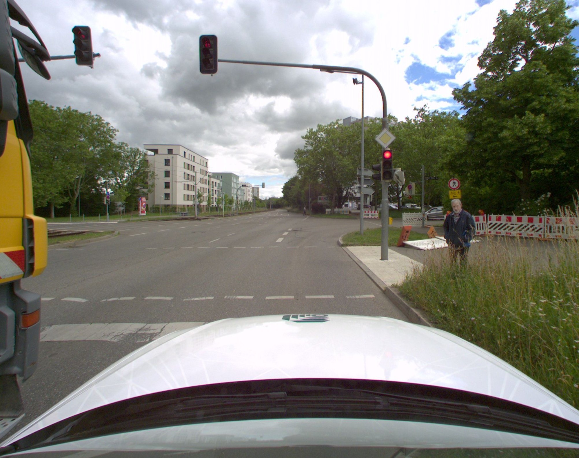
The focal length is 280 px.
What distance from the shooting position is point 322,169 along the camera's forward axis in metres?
42.5

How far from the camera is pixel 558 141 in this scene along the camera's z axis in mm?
12179

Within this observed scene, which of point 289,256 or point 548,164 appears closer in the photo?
point 289,256

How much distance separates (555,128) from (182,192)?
7585 centimetres

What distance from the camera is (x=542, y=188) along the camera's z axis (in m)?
15.1

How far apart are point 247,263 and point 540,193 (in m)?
17.1

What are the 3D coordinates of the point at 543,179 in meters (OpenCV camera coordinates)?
(13.74, -2.65, 14.48)

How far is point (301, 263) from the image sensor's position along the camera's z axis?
7863mm

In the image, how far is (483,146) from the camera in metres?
14.1

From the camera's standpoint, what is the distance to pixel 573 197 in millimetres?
13381

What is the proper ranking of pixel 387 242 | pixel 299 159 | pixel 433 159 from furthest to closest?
pixel 299 159 → pixel 433 159 → pixel 387 242

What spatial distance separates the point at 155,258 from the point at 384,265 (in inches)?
268

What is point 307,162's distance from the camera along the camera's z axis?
4139cm

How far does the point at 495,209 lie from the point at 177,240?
18.0 m

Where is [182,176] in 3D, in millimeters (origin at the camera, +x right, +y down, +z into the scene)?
(-28555, -13771, 75281)

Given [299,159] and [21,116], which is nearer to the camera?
[21,116]

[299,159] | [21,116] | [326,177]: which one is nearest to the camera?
[21,116]

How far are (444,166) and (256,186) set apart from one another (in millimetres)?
40013

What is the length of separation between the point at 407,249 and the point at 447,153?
27.6ft

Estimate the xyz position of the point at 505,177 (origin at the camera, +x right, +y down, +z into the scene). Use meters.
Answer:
(12.58, -2.97, 15.66)

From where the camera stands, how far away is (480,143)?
47.6 ft

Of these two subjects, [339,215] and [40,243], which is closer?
[40,243]

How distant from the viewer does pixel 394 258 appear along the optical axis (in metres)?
8.16
